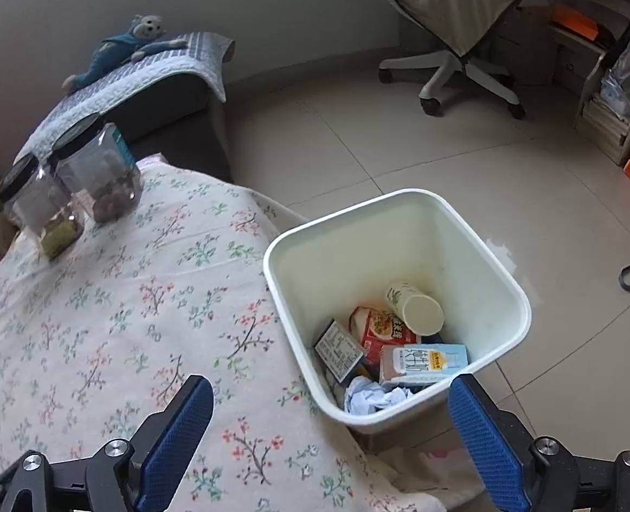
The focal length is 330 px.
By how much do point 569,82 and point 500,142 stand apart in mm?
880

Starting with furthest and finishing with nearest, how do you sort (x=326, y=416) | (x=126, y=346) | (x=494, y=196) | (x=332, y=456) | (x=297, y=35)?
(x=297, y=35), (x=494, y=196), (x=126, y=346), (x=326, y=416), (x=332, y=456)

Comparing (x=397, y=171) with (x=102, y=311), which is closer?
(x=102, y=311)

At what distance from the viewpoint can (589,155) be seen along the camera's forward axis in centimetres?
80.9

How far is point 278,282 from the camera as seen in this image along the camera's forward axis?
35.5cm

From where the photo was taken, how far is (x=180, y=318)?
33.0 centimetres

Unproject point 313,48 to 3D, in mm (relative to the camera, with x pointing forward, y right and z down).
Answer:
(1216, -16, -882)

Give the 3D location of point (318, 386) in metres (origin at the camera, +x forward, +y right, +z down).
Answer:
(0.262, 0.002, 0.108)

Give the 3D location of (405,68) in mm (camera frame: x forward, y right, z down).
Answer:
(1139, 344, -752)

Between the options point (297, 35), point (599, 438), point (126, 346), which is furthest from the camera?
point (297, 35)

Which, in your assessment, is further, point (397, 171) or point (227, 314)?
point (397, 171)

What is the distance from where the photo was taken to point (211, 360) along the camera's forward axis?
293mm

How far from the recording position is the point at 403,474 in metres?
0.39

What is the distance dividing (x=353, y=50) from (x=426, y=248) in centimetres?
122.8

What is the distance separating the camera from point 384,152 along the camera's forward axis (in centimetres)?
89.2

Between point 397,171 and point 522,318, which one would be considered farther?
point 397,171

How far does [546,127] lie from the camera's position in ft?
3.03

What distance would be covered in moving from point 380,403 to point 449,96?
1.14 metres

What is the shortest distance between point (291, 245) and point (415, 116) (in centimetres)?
85.3

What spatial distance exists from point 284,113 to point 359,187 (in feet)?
1.71

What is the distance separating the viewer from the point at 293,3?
1.04 meters

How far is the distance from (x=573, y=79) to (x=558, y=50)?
168 millimetres

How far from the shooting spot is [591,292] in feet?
1.74
